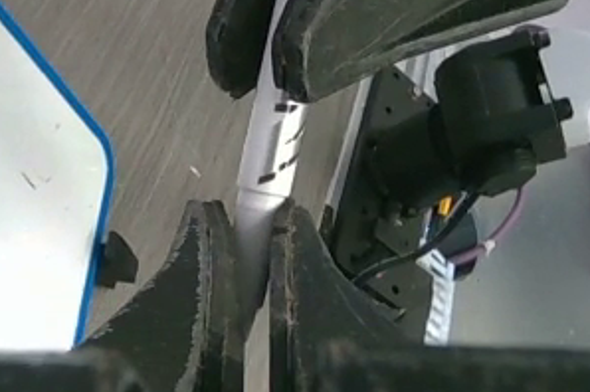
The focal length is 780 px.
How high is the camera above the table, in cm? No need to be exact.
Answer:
36 centimeters.
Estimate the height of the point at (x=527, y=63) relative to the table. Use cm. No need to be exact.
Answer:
15 centimeters.
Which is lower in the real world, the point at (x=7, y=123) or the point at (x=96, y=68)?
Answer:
The point at (x=96, y=68).
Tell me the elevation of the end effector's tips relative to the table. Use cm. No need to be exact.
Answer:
24 centimeters.
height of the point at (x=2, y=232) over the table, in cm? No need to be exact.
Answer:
7 centimeters.
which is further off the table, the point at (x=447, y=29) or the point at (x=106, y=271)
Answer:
The point at (x=447, y=29).
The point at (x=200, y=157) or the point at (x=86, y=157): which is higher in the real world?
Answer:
The point at (x=86, y=157).
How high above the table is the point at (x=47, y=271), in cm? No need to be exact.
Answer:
5 centimeters.
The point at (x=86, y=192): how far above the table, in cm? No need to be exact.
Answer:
3 centimeters.
